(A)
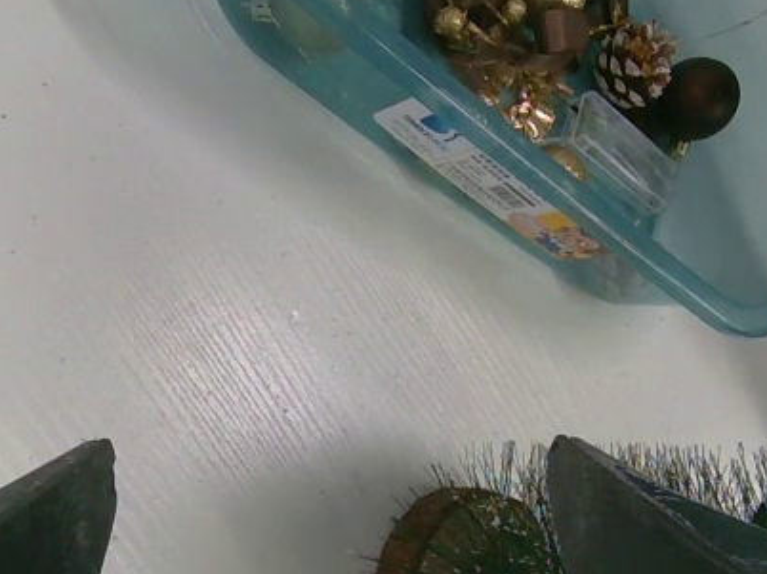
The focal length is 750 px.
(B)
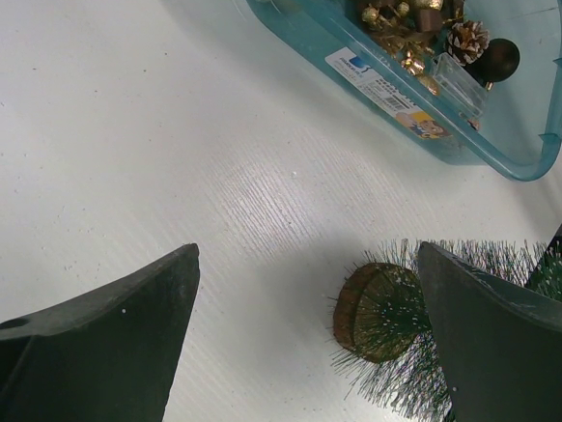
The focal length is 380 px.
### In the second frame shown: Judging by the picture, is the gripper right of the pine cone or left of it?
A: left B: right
A

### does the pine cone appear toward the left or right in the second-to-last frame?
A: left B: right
B

